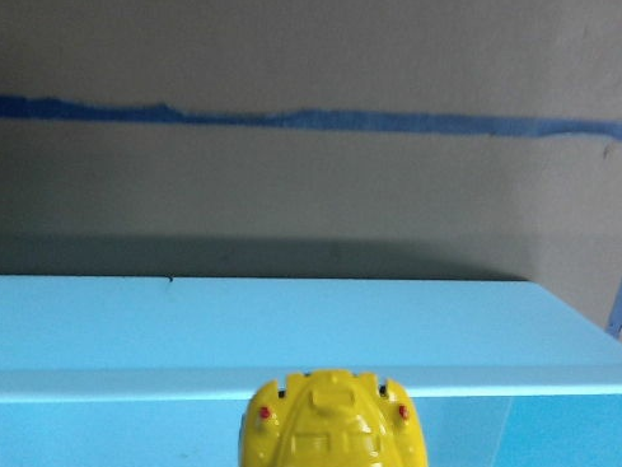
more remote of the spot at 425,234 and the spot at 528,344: the spot at 425,234
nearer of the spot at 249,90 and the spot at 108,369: the spot at 108,369
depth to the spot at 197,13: 10 inches
